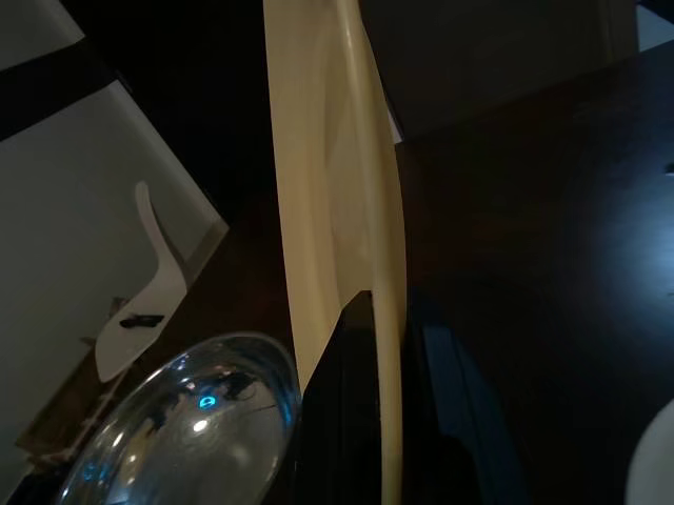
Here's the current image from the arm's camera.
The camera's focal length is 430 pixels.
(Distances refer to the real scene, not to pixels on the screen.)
The direct distance between the point at [632, 475] and the point at [589, 376] works out to 8.0 cm.
Looking through the camera, the point at [317, 230] is about 20.4 cm away.
Of the point at [589, 376] and the point at [632, 475], the camera is closer to the point at [632, 475].
As far as I can tell, the point at [464, 249] is 38.9 cm from the camera.
The estimated depth of the point at [634, 355] from the camera is 24.1 cm.
